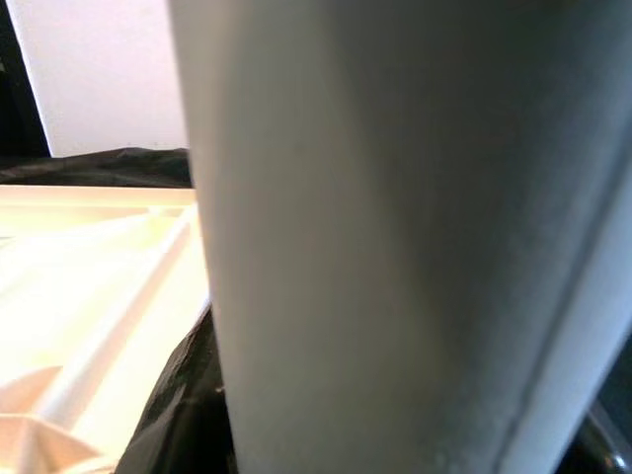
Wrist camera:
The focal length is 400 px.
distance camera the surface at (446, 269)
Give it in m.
0.052 m.
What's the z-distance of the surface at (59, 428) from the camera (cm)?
17.5 cm.
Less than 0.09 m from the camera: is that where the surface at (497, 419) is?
Yes.
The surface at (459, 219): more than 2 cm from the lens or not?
Yes.
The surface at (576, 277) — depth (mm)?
55 mm.
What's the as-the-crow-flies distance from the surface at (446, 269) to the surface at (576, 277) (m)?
0.019 m.
